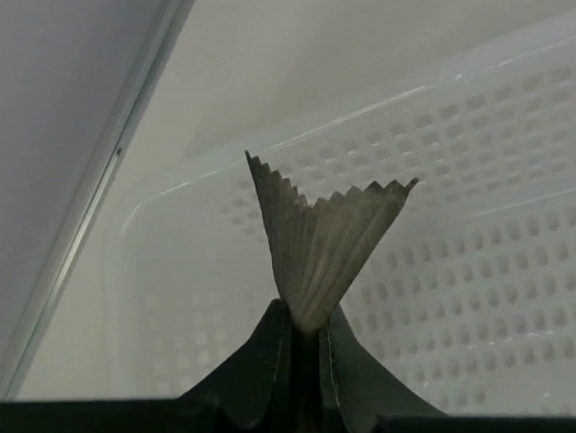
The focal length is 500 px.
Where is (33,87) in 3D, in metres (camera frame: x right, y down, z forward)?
(-0.191, -0.096, 0.384)

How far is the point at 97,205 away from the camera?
0.39 meters

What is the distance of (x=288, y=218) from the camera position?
0.386 feet

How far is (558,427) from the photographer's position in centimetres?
3.1

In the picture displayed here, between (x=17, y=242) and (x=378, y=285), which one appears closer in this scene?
(x=378, y=285)

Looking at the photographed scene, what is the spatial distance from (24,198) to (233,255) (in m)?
0.23

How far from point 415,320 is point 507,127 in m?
0.11

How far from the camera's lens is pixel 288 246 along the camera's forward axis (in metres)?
0.12

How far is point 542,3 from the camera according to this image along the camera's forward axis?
276 mm

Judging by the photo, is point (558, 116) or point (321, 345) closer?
point (321, 345)

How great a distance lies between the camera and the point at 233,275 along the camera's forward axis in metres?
0.29

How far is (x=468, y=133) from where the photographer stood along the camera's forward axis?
0.715 feet

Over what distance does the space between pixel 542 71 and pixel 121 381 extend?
0.714ft

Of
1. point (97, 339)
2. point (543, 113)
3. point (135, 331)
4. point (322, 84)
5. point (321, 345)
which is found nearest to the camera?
point (321, 345)

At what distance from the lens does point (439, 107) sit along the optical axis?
0.20m

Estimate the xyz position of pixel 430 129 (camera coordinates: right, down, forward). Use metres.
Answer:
(0.061, -0.037, 0.214)

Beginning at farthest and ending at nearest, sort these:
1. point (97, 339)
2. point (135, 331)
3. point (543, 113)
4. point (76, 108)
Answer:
1. point (76, 108)
2. point (97, 339)
3. point (135, 331)
4. point (543, 113)

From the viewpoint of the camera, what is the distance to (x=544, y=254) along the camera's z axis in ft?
0.81

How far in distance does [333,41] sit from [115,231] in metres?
0.18

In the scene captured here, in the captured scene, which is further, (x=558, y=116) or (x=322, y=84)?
(x=322, y=84)

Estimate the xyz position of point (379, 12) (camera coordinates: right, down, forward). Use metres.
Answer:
(0.057, -0.127, 0.316)

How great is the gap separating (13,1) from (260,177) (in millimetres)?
316

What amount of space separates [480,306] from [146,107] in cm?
27.5
